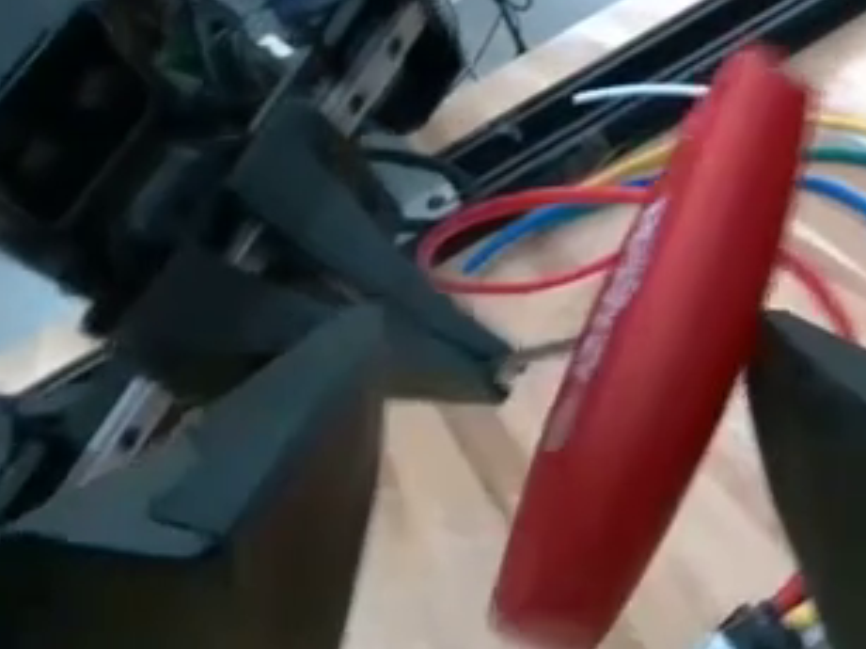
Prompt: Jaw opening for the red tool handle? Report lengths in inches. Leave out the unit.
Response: 0.7

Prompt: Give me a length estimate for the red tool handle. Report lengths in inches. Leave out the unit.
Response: 2.8

